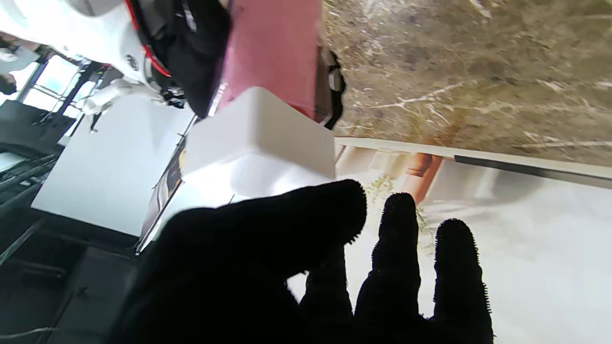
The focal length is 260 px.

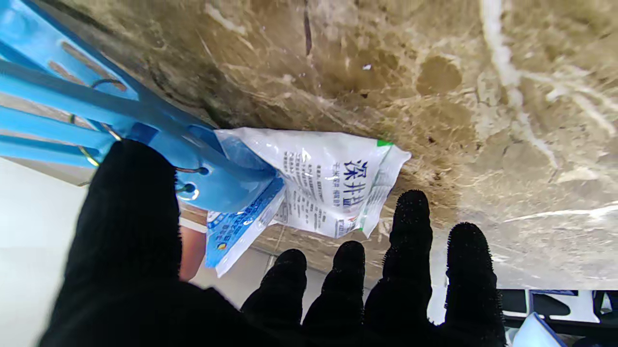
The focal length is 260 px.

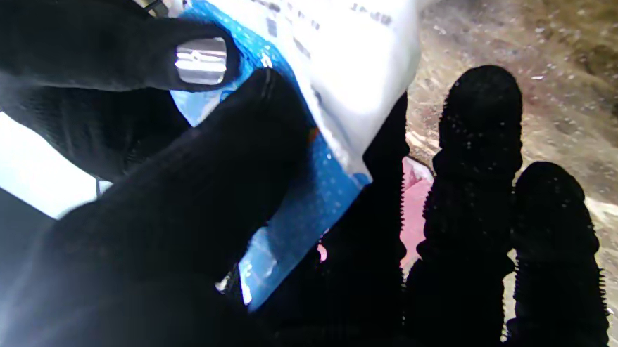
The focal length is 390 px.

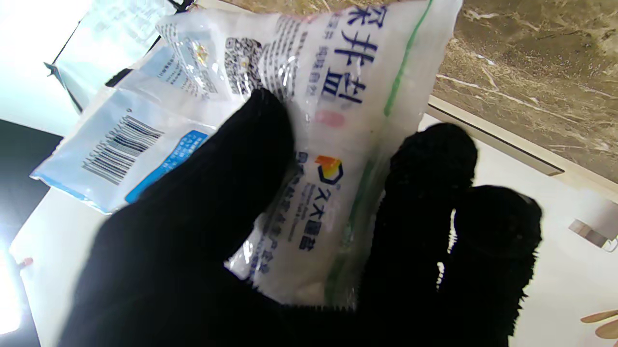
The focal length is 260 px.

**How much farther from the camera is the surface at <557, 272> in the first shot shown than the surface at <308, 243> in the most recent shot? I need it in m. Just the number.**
0.35

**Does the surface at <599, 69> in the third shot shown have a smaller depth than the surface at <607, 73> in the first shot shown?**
yes

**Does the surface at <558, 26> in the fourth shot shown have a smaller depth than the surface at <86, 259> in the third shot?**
no

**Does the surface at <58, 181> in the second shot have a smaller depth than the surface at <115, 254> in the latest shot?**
no

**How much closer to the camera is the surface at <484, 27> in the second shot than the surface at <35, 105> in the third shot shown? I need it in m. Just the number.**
0.06

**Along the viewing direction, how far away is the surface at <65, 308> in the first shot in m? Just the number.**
2.87

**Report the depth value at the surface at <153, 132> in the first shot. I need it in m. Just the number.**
3.16

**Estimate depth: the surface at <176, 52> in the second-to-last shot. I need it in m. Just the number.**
0.11

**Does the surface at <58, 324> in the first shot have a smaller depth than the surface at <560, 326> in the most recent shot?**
no

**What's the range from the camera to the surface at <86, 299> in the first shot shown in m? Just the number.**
3.01

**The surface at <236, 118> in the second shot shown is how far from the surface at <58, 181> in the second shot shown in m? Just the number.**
0.49

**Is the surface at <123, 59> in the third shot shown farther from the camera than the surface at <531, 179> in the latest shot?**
no

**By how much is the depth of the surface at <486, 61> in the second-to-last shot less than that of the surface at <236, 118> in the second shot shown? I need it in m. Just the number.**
0.04

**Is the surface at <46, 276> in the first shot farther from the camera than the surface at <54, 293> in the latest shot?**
yes

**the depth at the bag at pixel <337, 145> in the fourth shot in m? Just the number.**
0.08

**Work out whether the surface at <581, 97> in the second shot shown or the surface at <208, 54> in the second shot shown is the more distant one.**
surface at <208, 54> in the second shot shown

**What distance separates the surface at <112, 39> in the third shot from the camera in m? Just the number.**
0.12

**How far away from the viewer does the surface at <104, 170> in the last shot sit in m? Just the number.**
0.13

